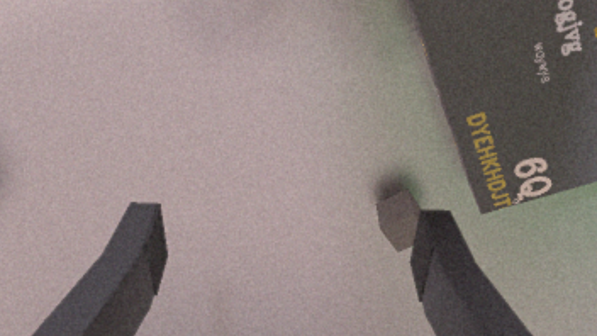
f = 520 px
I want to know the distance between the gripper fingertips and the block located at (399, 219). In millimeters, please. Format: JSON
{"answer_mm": 102}
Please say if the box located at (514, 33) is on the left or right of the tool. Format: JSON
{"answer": "right"}
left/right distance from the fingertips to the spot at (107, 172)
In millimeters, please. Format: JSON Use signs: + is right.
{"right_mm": -92}
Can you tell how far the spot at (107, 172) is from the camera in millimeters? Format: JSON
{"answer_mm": 260}
